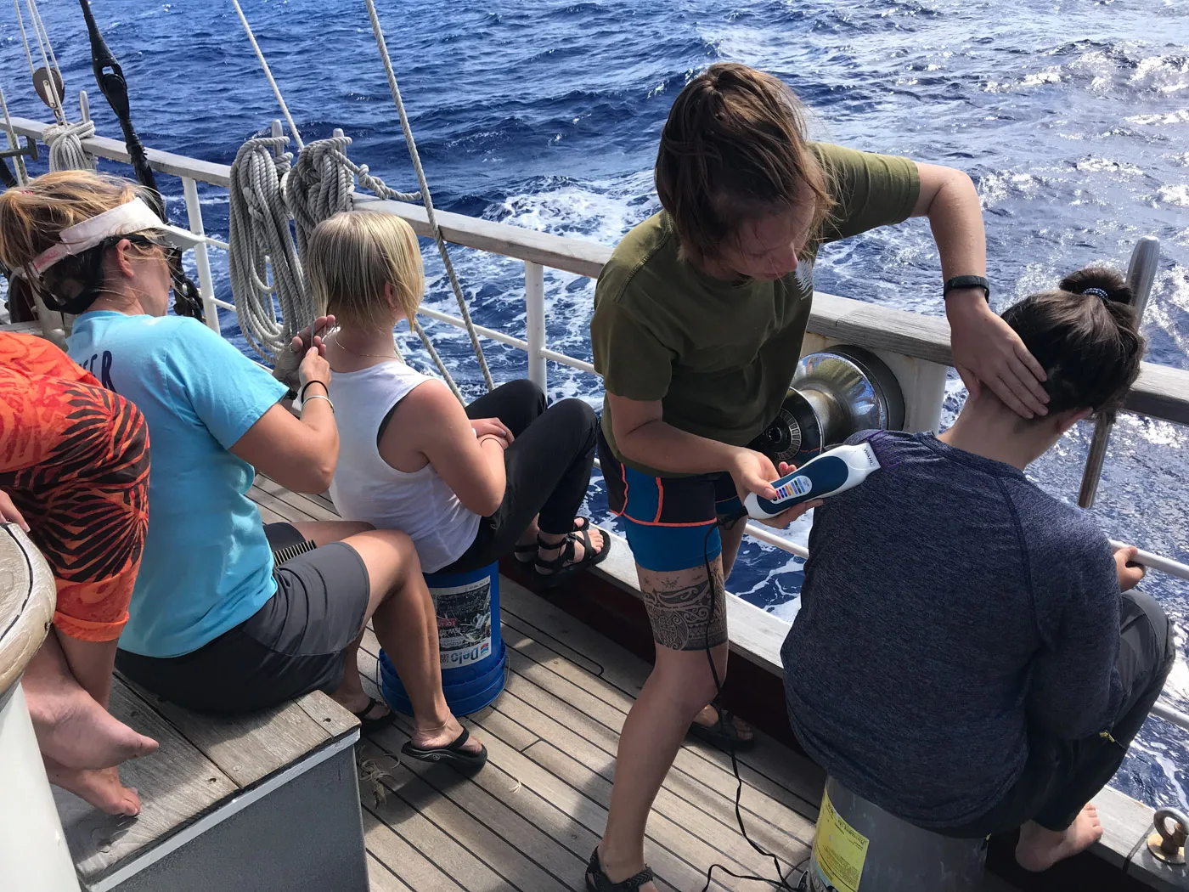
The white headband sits 2.10 meters from the camera.
